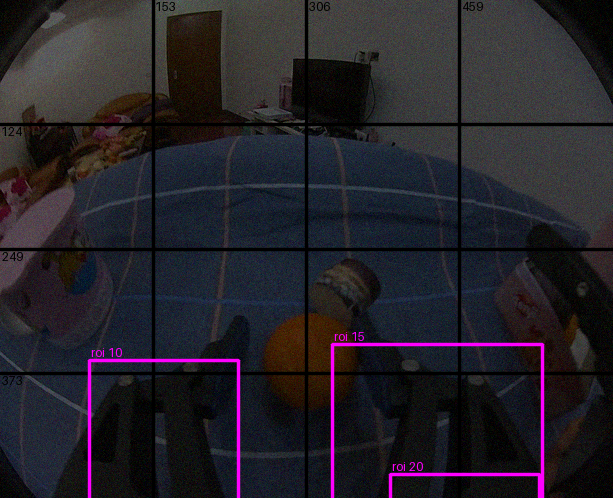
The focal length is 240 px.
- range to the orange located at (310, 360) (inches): 3.6
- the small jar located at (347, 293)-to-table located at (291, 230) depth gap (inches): 2.0
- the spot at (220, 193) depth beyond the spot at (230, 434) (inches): 3.2
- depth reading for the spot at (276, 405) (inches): 4.1
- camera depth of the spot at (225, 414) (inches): 3.8
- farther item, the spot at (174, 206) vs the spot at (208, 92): spot at (208, 92)
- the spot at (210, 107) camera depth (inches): 124.5
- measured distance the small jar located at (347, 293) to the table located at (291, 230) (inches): 2.8
